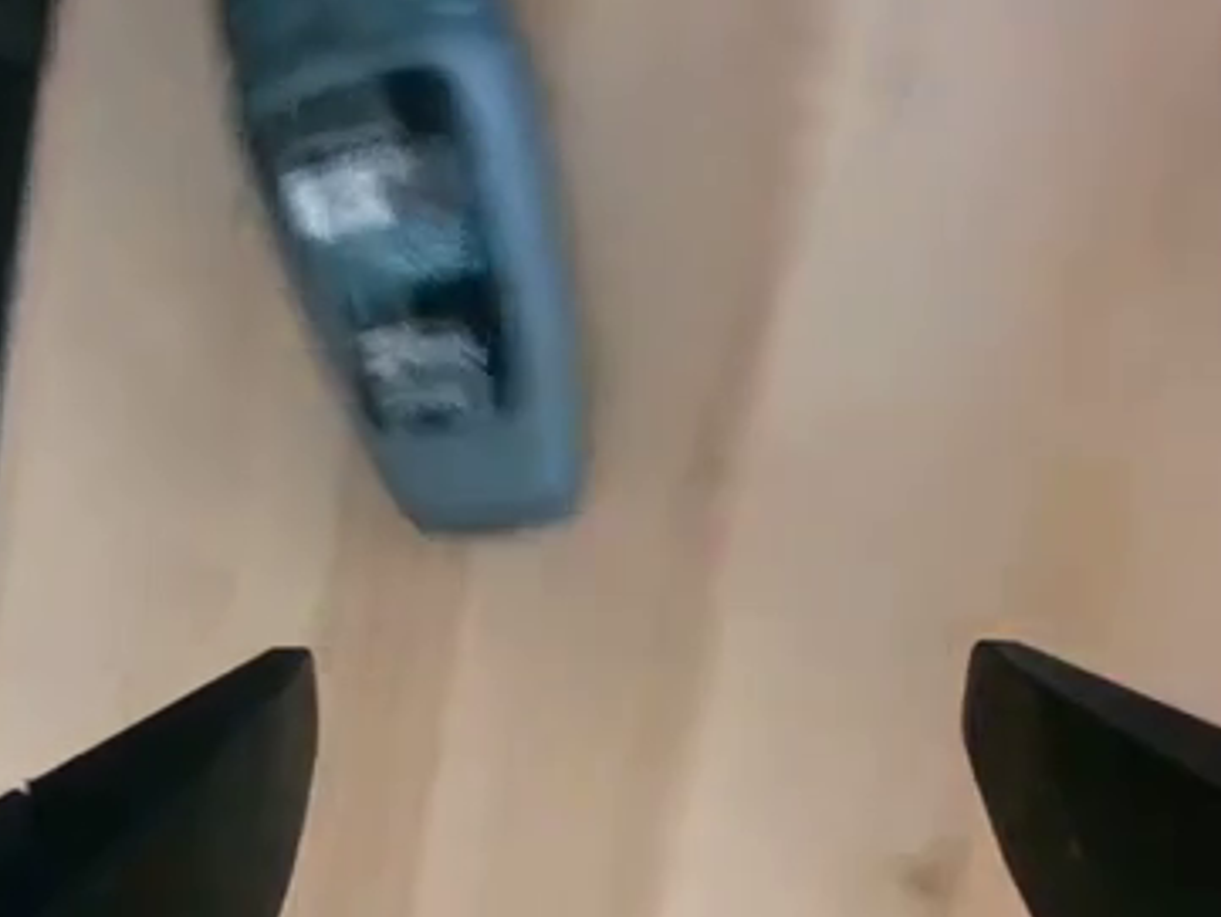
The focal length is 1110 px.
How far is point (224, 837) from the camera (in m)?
0.083
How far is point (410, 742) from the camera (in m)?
0.191
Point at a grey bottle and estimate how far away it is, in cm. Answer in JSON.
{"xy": [400, 221], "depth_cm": 15.9}
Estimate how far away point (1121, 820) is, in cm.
8.3
